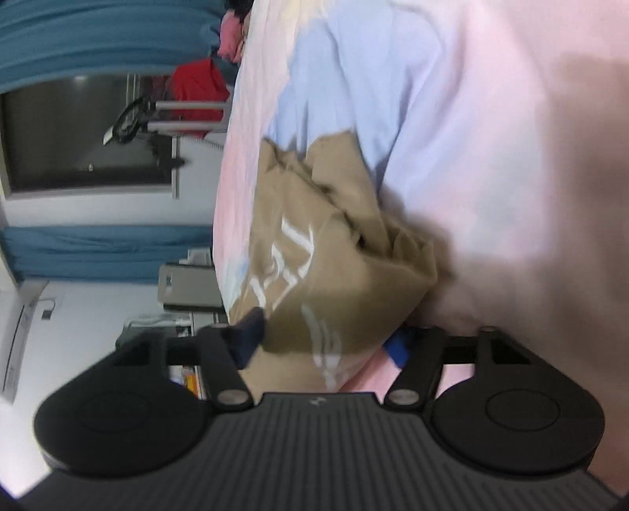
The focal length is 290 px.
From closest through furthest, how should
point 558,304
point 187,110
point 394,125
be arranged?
point 558,304
point 394,125
point 187,110

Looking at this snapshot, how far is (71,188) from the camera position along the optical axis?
4.540ft

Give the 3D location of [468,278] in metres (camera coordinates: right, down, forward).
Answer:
(0.059, 0.013, 0.104)

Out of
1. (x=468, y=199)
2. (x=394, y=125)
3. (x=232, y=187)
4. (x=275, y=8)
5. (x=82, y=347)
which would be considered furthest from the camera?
(x=82, y=347)

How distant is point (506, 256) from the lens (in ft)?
0.286

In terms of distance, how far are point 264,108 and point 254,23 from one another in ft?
0.755

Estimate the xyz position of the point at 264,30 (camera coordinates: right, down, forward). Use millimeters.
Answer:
(-83, -324, 350)

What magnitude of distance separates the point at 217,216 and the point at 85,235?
158.1 cm

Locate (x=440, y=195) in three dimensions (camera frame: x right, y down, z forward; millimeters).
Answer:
(50, -21, 114)

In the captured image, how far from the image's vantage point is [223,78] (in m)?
1.155

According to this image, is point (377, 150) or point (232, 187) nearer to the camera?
point (377, 150)

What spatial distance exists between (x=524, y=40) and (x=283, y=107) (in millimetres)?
249

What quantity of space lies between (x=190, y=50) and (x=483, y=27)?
1.509m

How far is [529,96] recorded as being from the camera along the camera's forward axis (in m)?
0.069

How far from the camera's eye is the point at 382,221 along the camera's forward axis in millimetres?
118

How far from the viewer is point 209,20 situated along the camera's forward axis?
1.035 metres

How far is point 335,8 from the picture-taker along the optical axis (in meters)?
0.175

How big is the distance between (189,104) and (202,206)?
33.89 inches

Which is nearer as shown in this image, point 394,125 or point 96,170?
point 394,125

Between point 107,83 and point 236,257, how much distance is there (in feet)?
5.221

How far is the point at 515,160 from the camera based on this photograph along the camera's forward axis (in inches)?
3.14

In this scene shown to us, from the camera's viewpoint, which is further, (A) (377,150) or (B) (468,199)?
(A) (377,150)

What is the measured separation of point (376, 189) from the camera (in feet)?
0.494
